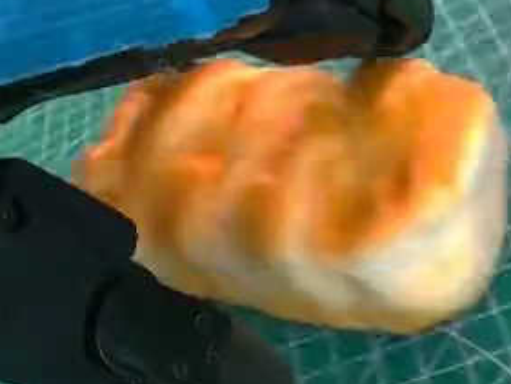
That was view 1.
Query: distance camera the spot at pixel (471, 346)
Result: about 15.7cm
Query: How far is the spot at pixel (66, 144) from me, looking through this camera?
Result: about 28.6cm
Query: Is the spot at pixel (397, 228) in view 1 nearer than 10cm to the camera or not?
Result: no
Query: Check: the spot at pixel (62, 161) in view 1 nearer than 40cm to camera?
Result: yes
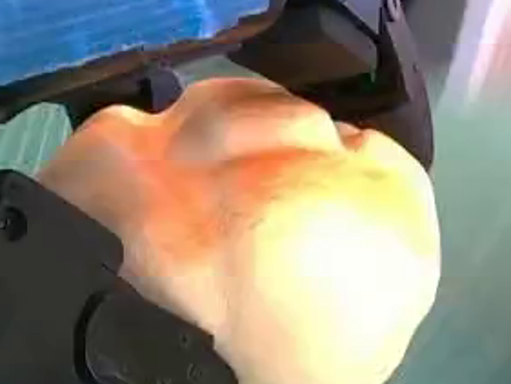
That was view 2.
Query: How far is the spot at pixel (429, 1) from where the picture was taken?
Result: about 118.7cm
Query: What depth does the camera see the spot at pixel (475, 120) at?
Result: about 49.3cm
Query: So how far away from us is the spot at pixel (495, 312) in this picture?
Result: about 31.1cm
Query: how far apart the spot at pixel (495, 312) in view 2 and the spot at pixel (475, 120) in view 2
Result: about 21.4cm
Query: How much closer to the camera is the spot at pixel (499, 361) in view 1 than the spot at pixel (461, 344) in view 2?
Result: 14.0cm
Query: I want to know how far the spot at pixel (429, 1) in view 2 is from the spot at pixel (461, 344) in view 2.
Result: about 99.4cm
